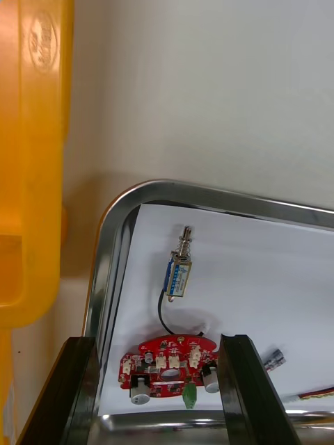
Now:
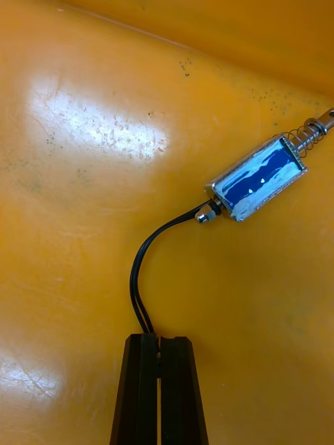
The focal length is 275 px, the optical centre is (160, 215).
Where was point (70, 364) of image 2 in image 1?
out of view
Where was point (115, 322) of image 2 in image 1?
out of view
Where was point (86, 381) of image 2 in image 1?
out of view
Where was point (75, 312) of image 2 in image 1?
out of view
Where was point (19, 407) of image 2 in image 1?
out of view
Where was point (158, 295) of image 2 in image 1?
out of view
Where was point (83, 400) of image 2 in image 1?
out of view
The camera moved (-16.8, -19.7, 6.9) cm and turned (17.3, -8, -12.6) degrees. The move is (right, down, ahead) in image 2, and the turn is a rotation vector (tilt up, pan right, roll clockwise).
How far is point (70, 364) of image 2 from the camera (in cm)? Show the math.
In image 1: out of view, so can't triangulate
Depth: about 11.0 cm
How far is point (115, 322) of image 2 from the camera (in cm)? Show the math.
In image 1: out of view, so can't triangulate
Depth: about 10.8 cm
